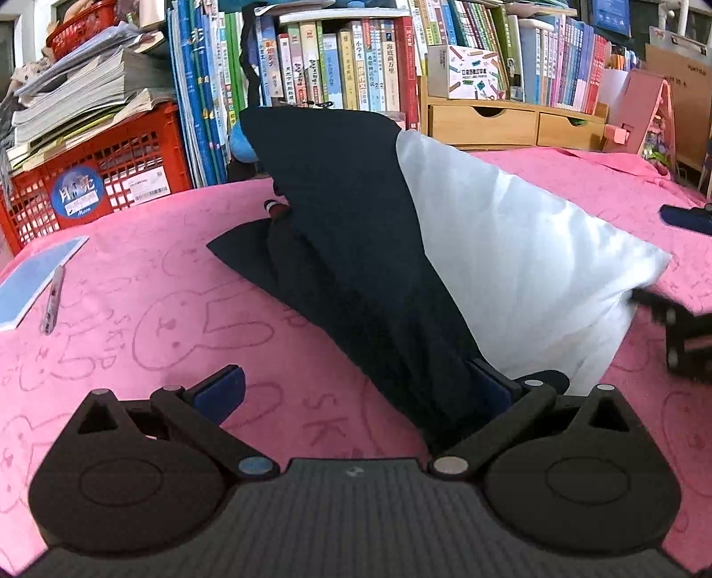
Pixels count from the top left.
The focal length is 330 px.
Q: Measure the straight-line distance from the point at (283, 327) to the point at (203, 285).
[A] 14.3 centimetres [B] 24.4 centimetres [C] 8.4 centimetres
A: C
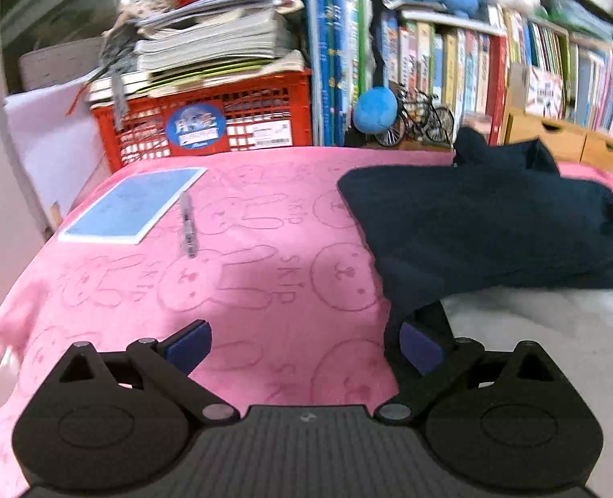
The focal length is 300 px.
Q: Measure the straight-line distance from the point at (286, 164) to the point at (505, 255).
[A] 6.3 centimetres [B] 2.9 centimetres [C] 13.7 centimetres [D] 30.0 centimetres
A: D
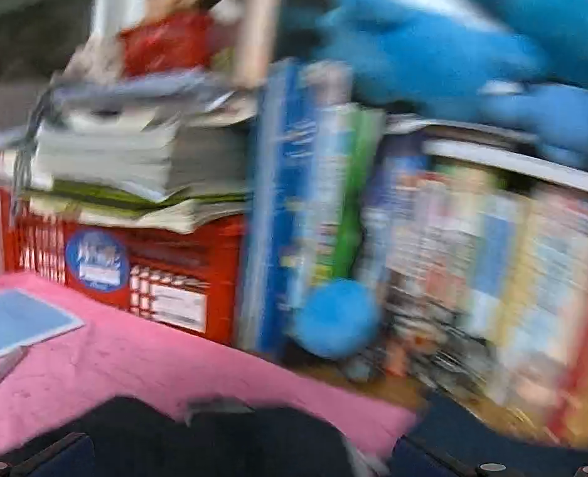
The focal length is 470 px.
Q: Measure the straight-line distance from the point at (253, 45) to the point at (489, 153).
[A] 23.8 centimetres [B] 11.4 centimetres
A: A
